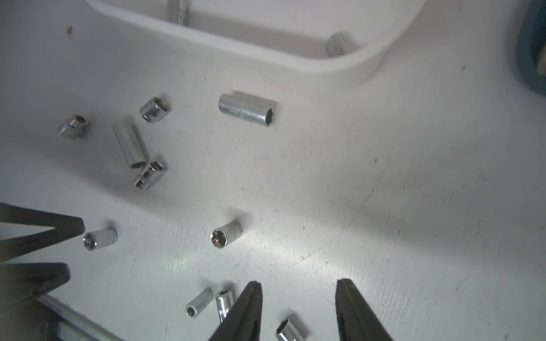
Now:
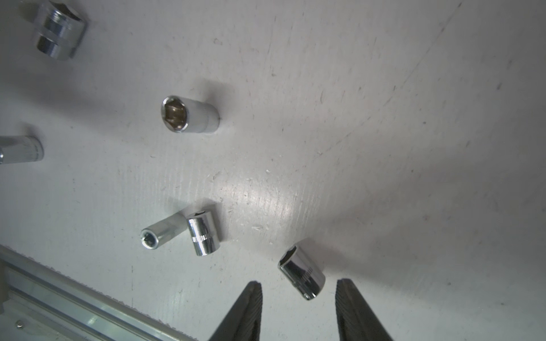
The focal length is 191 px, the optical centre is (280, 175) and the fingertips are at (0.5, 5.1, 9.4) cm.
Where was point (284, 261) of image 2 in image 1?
[280, 330]
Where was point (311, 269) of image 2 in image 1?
[298, 336]
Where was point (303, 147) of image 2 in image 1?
[293, 253]
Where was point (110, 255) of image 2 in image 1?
[151, 316]
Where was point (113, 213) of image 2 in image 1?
[160, 285]
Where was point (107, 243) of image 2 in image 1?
[151, 307]
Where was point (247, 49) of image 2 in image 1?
[261, 195]
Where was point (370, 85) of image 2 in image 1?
[330, 222]
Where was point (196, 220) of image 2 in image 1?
[223, 298]
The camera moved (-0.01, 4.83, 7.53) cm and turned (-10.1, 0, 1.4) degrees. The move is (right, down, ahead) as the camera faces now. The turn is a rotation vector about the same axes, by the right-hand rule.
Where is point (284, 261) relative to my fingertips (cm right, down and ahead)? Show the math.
Match in image 1: (280, 330)
Lens distortion: small, but non-square pixels can throw off triangulation
Estimated depth ≈ 10.9 cm
Right of the camera ≈ 0.2 cm
Down from the camera ≈ 4.6 cm
Offset = (right, down, depth) - fingertips = (0.2, 4.6, 10.9) - (0.5, 5.1, 9.4) = (-0.3, -0.5, 1.5) cm
Is that point where the fingertips would close? no
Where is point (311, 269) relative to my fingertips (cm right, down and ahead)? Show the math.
Match in image 1: (298, 336)
Lens distortion: small, but non-square pixels can throw off triangulation
Estimated depth ≈ 10.9 cm
Right of the camera ≈ 1.8 cm
Down from the camera ≈ 5.0 cm
Offset = (right, down, depth) - fingertips = (1.8, 5.0, 10.9) - (0.5, 5.1, 9.4) = (1.3, -0.1, 1.5) cm
Is that point where the fingertips would close? maybe
